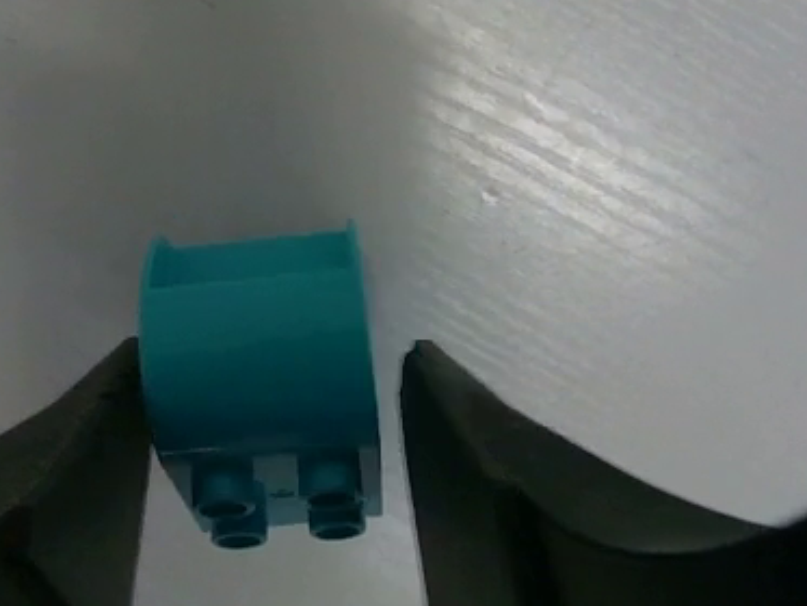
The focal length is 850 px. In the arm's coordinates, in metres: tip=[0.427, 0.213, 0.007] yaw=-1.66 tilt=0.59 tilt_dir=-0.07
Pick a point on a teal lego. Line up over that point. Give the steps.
Teal lego: pixel (260, 392)
Going straight down, the gripper lands at: (276, 357)
Offset right in the image ≈ -0.002 m
Offset up in the image ≈ 0.009 m, after correcting for the viewing angle (in raw pixels, the point is below the landing spot)
Image right, in the arm's axes = (cos(yaw), sin(yaw)) = (cos(-1.66), sin(-1.66)) = (-0.089, -0.996)
Image up, in the arm's axes = (-sin(yaw), cos(yaw)) = (0.996, -0.089)
Move = offset right × image right + offset up × image up = -0.002 × (-0.089, -0.996) + 0.009 × (0.996, -0.089) = (0.009, 0.001) m
Goal = tip + move = (0.427, 0.213) + (0.009, 0.001) = (0.436, 0.214) m
Distance to move = √(0.009² + 0.001²) = 0.009 m
Already lined up (within 0.02 m)? 0.009 < 0.02, so yes
